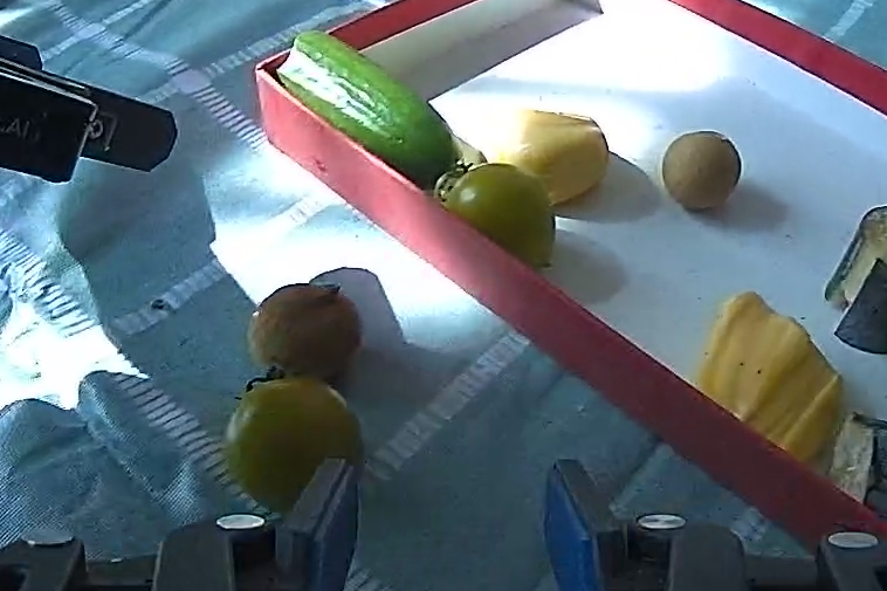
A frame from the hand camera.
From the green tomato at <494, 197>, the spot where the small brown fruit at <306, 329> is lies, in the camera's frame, 5.2 cm left, 3.8 cm down and 2.5 cm back.
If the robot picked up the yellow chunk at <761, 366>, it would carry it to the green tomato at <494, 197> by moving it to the left in the frame.
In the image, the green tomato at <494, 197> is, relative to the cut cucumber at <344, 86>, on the right.
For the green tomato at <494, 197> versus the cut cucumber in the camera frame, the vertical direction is down.
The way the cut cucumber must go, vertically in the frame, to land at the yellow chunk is down.
